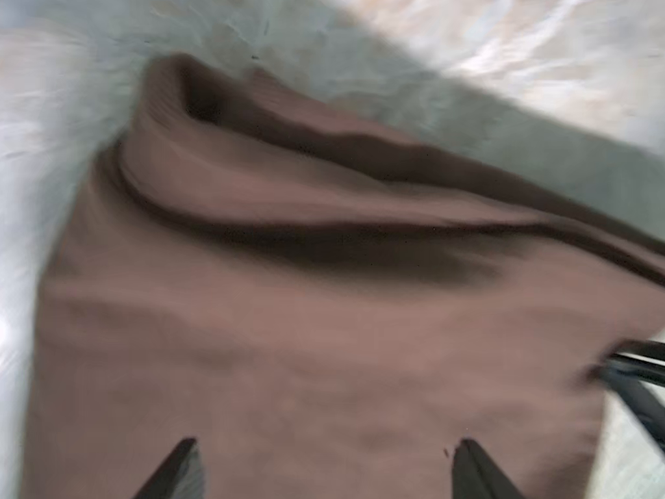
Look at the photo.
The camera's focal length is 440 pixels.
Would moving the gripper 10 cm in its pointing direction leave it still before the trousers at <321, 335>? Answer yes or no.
No
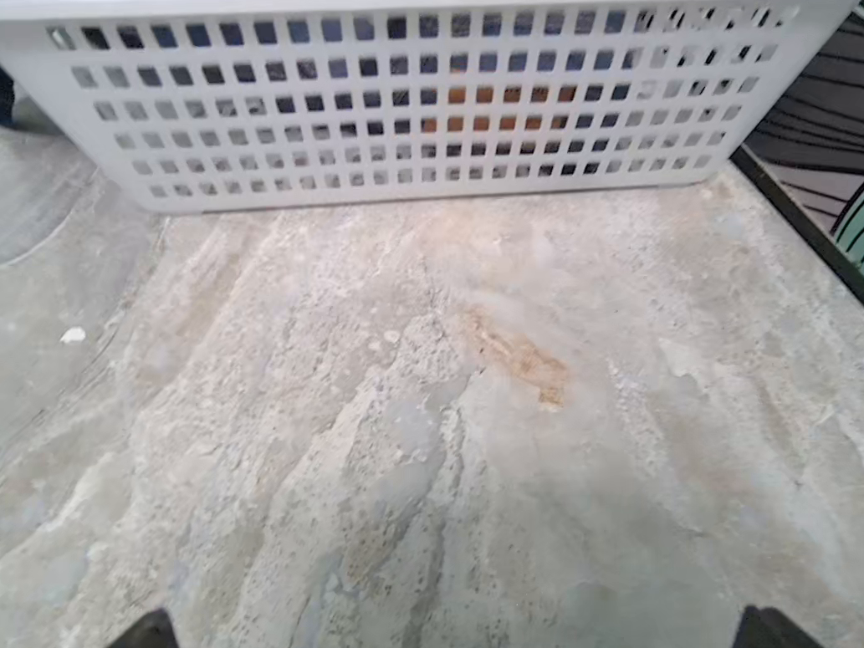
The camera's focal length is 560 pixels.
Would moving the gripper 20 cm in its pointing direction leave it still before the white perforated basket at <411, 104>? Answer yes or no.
No
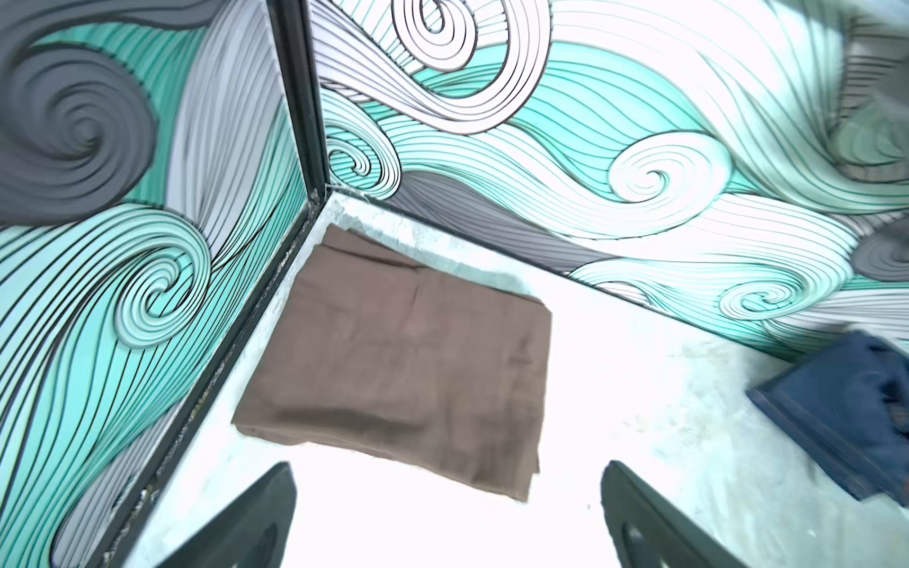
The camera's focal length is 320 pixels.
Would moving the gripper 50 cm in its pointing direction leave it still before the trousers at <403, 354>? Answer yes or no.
No
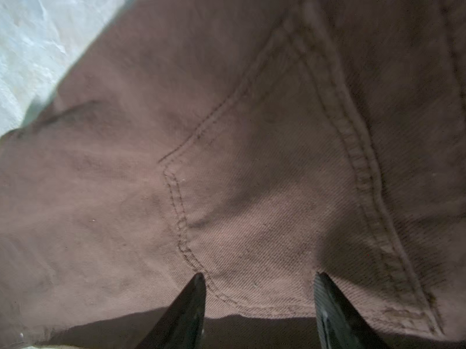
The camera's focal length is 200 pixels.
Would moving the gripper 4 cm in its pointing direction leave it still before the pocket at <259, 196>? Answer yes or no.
No
